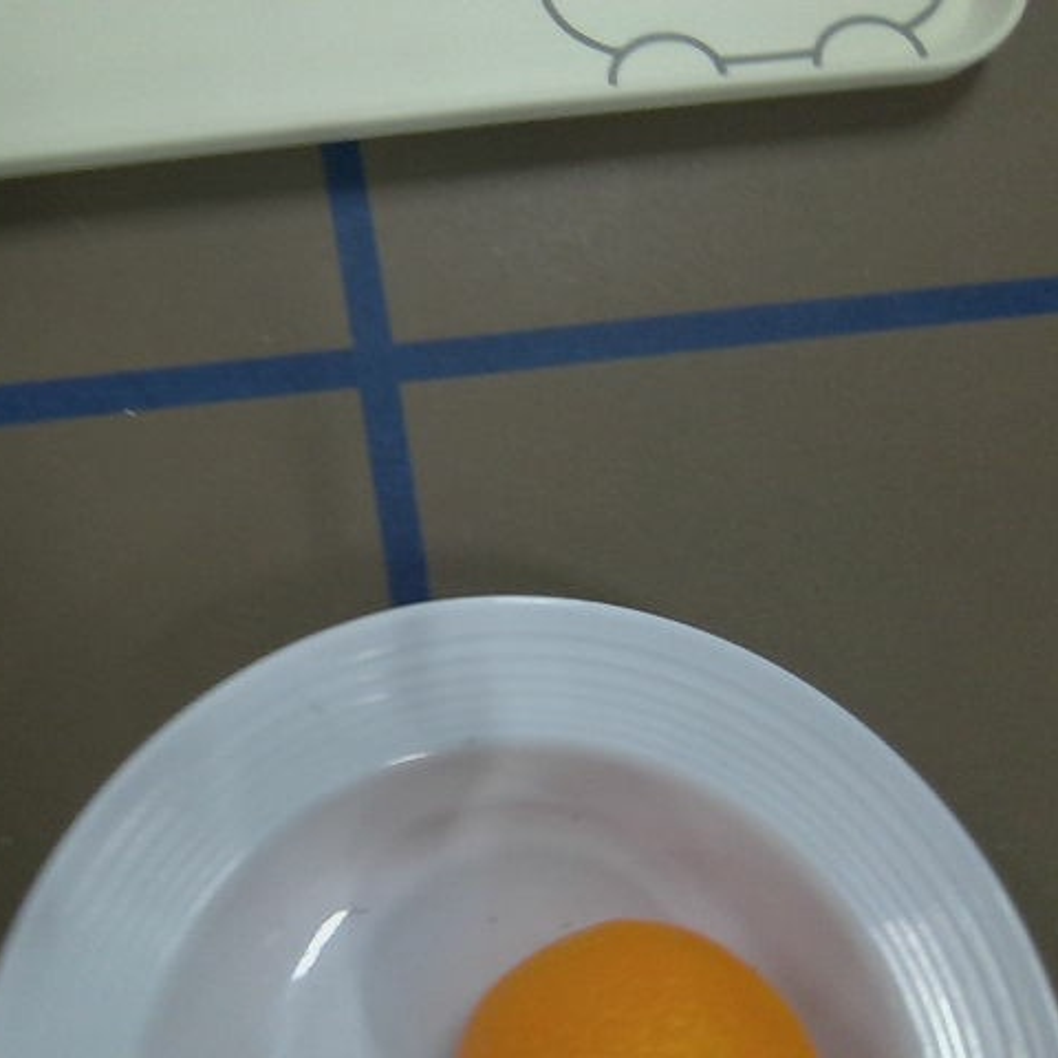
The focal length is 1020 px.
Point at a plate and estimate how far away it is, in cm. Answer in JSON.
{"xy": [439, 787], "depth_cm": 21.2}
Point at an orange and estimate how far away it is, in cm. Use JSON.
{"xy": [620, 990], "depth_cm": 19.5}
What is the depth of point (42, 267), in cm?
24.7
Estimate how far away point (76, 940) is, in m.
0.20
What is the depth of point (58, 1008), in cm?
19.5
